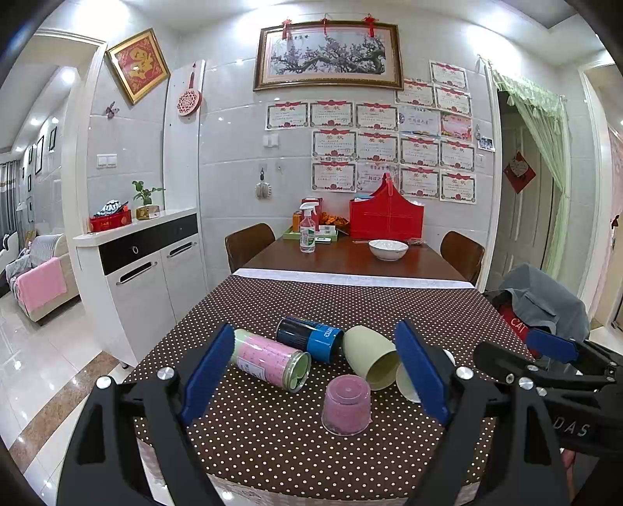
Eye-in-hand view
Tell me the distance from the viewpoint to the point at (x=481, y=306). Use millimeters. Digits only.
562
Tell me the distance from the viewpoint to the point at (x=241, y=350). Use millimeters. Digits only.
349
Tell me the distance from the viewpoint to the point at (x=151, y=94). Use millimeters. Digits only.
1153
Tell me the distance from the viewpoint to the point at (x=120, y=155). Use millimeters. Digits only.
1052
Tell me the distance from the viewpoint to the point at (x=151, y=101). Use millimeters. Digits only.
1176
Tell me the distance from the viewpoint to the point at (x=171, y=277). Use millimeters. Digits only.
1341
